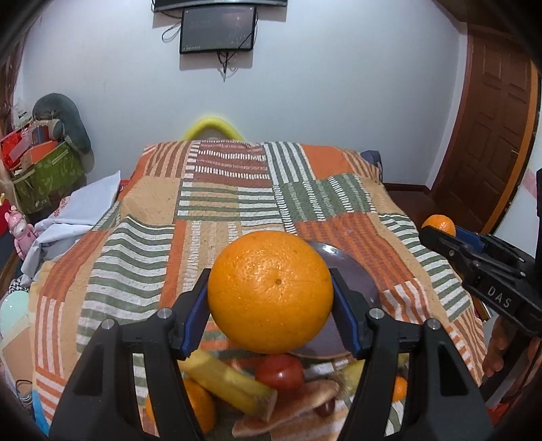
Find which of the surface at 409,152 and the surface at 217,394 lies farther from the camera.

the surface at 409,152

Estimate how far the surface at 273,317 lies from the surface at 160,321 in the physical scene. No need to be exact. Say it as you would aloud.

five centimetres

depth from camera for the surface at 165,356
No need to be exact. Say it as you would aloud.

five centimetres

From this vantage point, how far off is the surface at 288,167? No need to be exact. Say it as you would aloud.

fifty-one centimetres

how far away is the surface at 165,356 from the surface at 409,152
No need to be exact. Say it as you would aloud.

two hundred one centimetres

How far is the surface at 288,167 to the surface at 345,359? No need to be exact. Say it as you would aloud.

forty-three centimetres

From where this photo was taken, how far away is the surface at 273,317? No need to be exact. Say it as you would aloud.

eight centimetres

